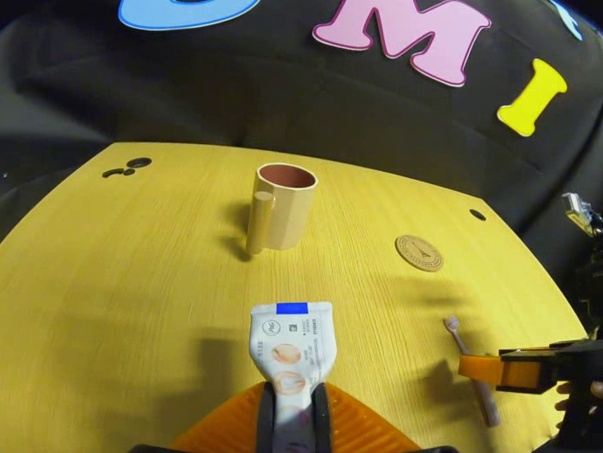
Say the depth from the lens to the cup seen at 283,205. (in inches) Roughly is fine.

13 inches.

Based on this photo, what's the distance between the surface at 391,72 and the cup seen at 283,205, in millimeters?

They're about 418 millimeters apart.

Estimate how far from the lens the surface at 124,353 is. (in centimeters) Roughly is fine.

The depth is 20 centimeters.

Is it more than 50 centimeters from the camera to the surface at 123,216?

no

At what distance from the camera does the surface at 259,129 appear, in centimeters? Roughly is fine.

Around 59 centimeters.

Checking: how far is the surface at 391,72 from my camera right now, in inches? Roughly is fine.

Looks like 19 inches.

